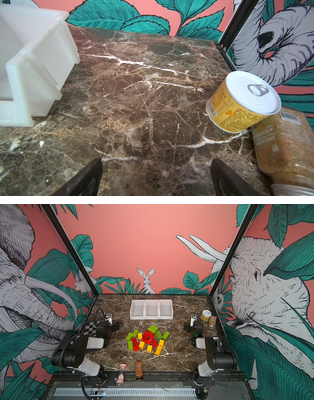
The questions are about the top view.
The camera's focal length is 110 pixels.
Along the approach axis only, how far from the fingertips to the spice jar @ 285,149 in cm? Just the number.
3.0
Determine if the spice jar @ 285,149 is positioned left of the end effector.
No.
